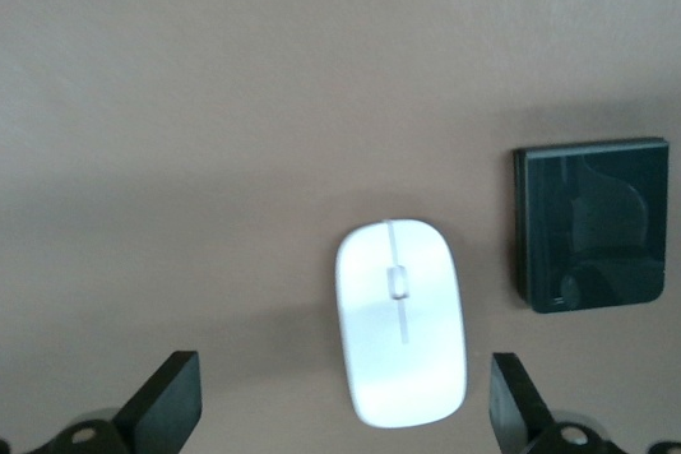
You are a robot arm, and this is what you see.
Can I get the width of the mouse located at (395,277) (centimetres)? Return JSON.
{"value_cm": 5.9}
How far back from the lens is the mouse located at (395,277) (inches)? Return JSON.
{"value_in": 9.1}
